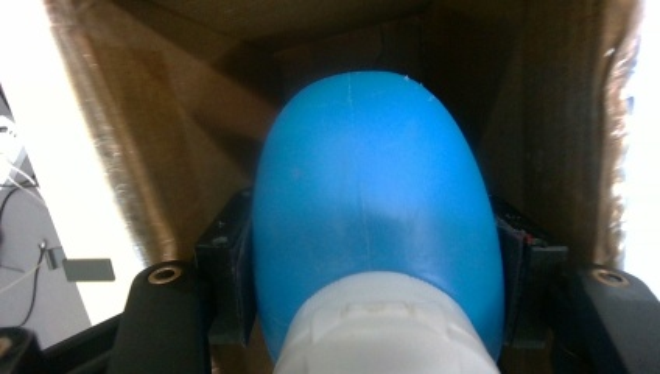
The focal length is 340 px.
> What is the depth value of point (422,262)? Use a full sentence.
The estimated depth of point (422,262) from the camera is 69 millimeters.
> quick check: point (228,88) or the blue bottle seen at (374,203) closer to cam? Use a full sentence.
Of point (228,88) and the blue bottle seen at (374,203), the lower depth value goes to the blue bottle seen at (374,203).
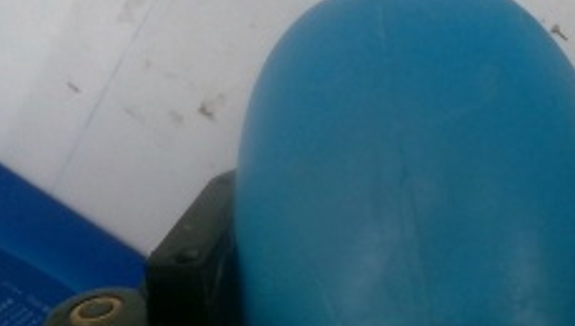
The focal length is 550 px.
> What is the depth value of the bottle seen at (440,206)? Use a full sentence.
The estimated depth of the bottle seen at (440,206) from the camera is 73 millimeters.
> quick check: point (59,91) or point (277,244) closer to cam? Use a full sentence.
Of point (59,91) and point (277,244), the lower depth value goes to point (277,244).
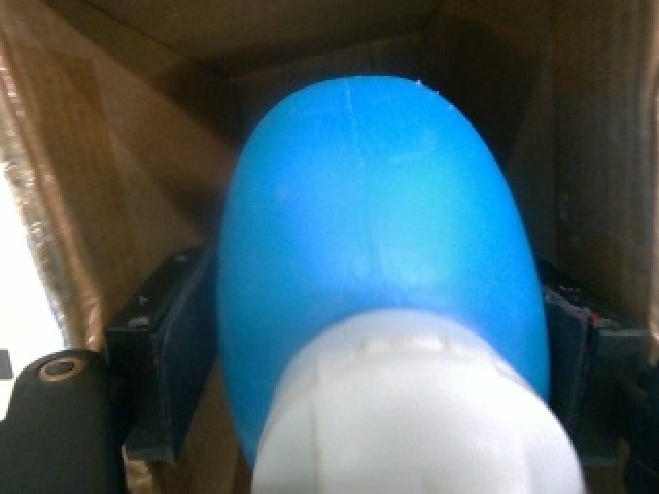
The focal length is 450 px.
> What is the depth value of the blue bulb seen at (379,235)? Use a full sentence.
The estimated depth of the blue bulb seen at (379,235) from the camera is 72 millimeters.
> quick check: point (334,73) or point (165,412) closer to cam? Use a full sentence.
Of point (334,73) and point (165,412), the lower depth value goes to point (165,412).
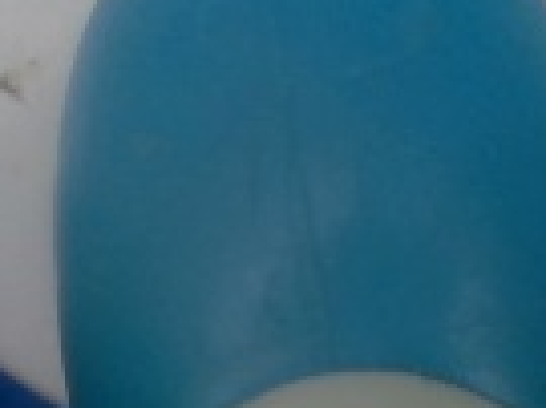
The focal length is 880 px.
> What is the depth value of the blue bottle seen at (353,191)? Use a full sentence.
The estimated depth of the blue bottle seen at (353,191) from the camera is 79 millimeters.
> quick check: point (475,167) or point (30,10) closer to cam? Use a full sentence.
Of point (475,167) and point (30,10), the lower depth value goes to point (475,167).
